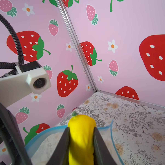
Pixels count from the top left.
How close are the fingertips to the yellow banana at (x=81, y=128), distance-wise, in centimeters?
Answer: 1.5 centimeters
